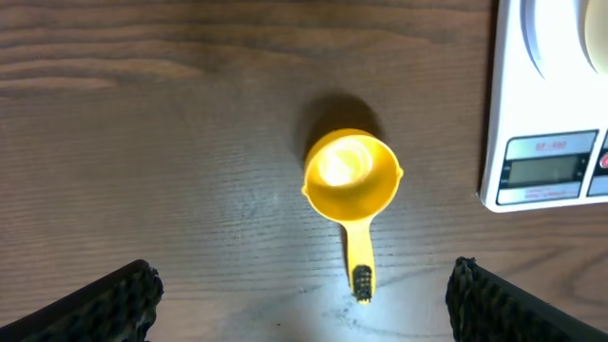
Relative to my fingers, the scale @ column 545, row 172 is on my right.
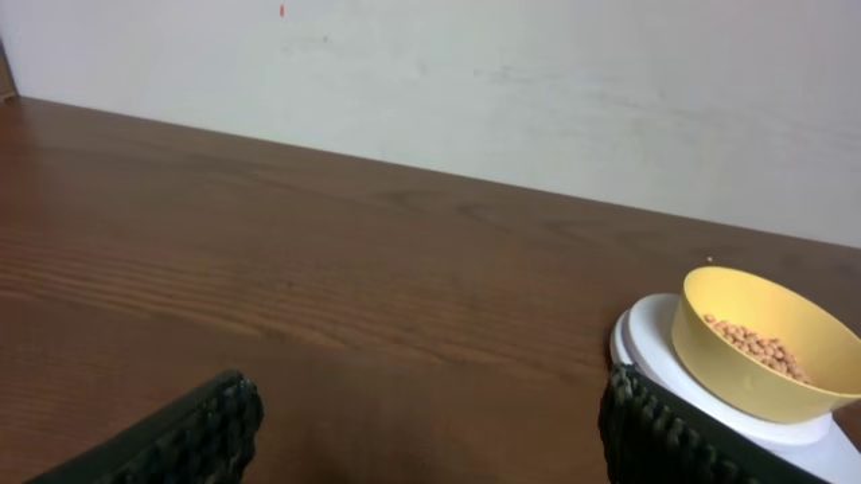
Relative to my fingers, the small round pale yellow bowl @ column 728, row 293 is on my right.
